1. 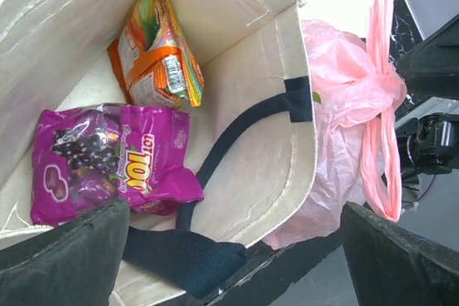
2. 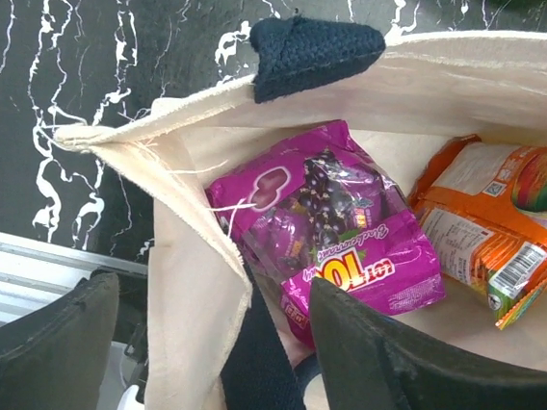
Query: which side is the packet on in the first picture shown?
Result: left
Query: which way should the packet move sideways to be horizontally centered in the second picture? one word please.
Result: left
